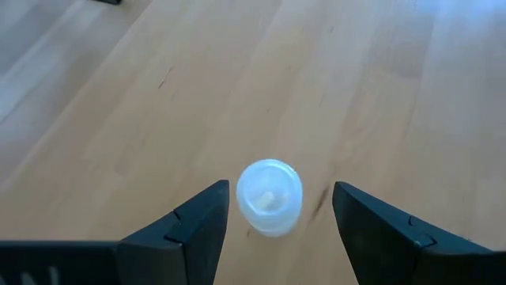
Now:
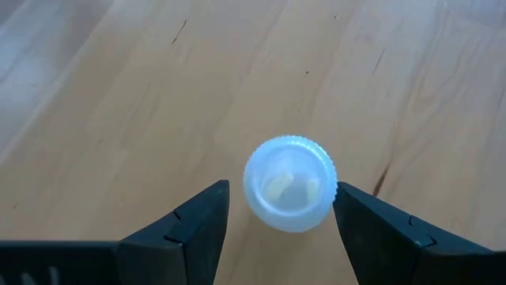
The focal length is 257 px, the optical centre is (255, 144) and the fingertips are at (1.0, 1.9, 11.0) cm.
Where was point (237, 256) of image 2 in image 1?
[224, 259]
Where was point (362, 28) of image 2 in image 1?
[308, 76]
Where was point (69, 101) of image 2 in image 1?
[68, 136]
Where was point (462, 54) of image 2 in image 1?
[382, 96]
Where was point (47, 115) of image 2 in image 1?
[46, 148]
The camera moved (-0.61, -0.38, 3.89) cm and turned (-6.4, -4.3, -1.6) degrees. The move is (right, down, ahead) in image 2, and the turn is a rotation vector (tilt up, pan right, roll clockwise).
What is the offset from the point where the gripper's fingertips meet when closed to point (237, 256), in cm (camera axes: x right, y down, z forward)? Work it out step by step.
Match in image 1: (224, 259)
Lens distortion: small
Without the rotation = (224, 259) rotated by (6.4, 4.3, 1.6) degrees = (242, 225)
Disparity in y = 225 - 256 = -31 px
Pixels from centre = 225 - 144 = 81 px
Depth = (focal length * move down - pixels from centre * move ahead) / disparity = (257 * (-0.38) - 81 * 3.89) / (-31) = (-97.66 - 315.09) / (-31) = -412.75 / (-31) = 13.3 cm
Right of the camera = (x - centre x) * depth / focal length = (237 - 255) * 13.3 / 257 = -0.9 cm
Down from the camera = (y - centre y) * depth / focal length = (256 - 144) * 13.3 / 257 = 5.8 cm
From the fingertips = (right, down, depth) - fingertips = (-0.9, 5.8, 13.3) - (1.0, 1.9, 11.0) = (-1.9, 3.9, 2.3) cm
Between the fingers? no
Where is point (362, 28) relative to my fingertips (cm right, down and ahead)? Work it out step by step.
Match in image 1: (308, 76)
Lens distortion: small
Without the rotation = (308, 76) rotated by (6.4, 4.3, 1.6) degrees = (333, 44)
Disparity in x = 333 - 362 = -29 px
Pixels from centre = 333 - 255 = 78 px
Depth = (focal length * move right - pixels from centre * move ahead) / disparity = (257 * (-0.61) - 78 * 3.89) / (-29) = (-156.77 - 303.42) / (-29) = -460.19 / (-29) = 15.9 cm
Right of the camera = (x - centre x) * depth / focal length = (362 - 255) * 15.9 / 257 = 6.6 cm
Down from the camera = (y - centre y) * depth / focal length = (28 - 144) * 15.9 / 257 = -7.2 cm
From the fingertips = (right, down, depth) - fingertips = (6.6, -7.2, 15.9) - (1.0, 1.9, 11.0) = (5.6, -9.1, 4.9) cm
Between the fingers? no
